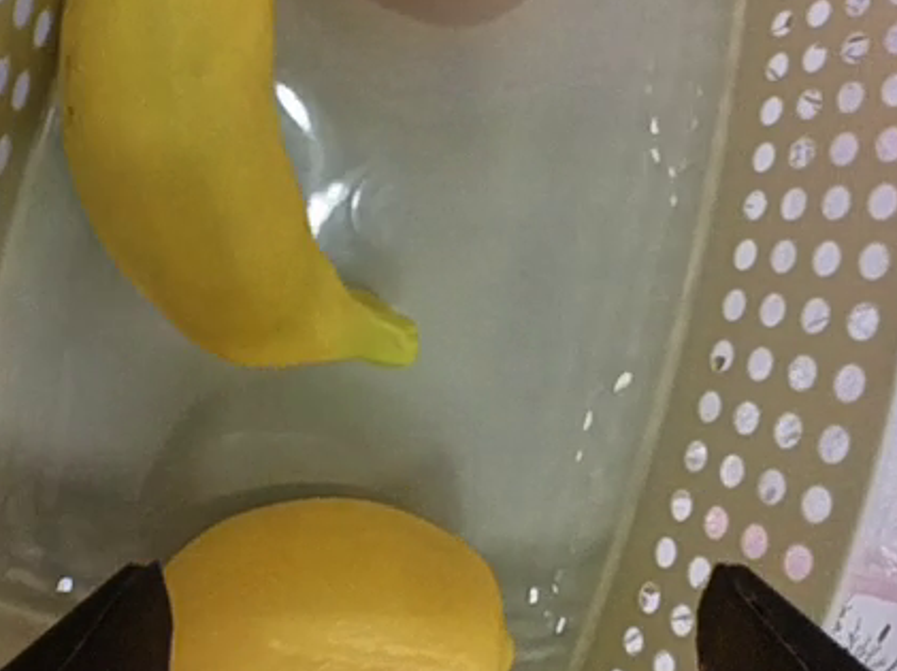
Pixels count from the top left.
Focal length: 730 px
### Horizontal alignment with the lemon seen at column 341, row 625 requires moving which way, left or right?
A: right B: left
B: left

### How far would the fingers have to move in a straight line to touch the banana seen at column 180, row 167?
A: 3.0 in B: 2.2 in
A: 3.0 in

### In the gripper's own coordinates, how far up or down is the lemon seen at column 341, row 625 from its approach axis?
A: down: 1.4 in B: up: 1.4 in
A: down: 1.4 in

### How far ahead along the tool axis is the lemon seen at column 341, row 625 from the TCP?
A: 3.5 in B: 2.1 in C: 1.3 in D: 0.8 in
D: 0.8 in

